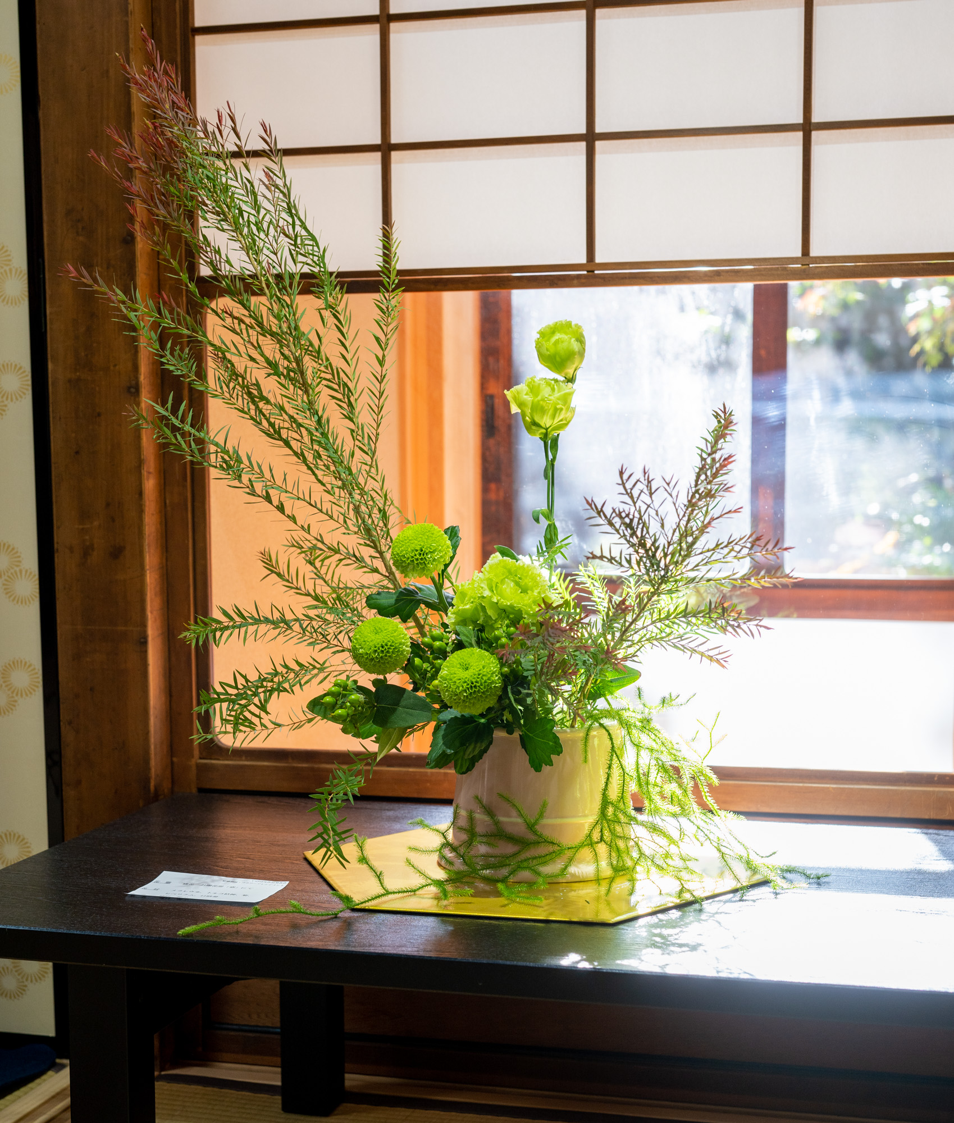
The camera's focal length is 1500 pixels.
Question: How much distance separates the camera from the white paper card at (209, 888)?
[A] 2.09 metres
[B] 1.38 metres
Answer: B

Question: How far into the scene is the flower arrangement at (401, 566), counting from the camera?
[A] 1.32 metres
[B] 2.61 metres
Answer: A

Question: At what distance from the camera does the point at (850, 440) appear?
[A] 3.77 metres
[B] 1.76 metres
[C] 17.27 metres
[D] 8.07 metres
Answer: B

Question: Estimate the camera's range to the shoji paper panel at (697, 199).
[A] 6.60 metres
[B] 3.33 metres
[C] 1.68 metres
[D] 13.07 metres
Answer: C

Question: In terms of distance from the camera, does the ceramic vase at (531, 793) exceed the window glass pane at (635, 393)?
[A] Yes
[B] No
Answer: B

